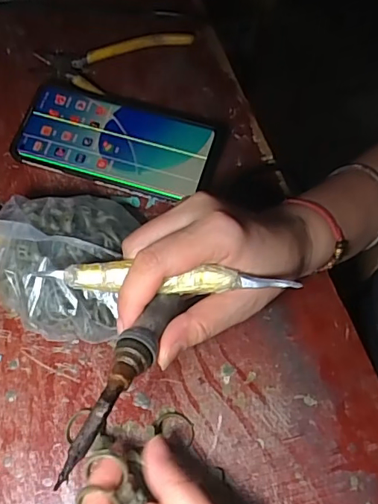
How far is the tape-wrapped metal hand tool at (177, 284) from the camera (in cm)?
28.4
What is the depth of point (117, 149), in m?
0.409
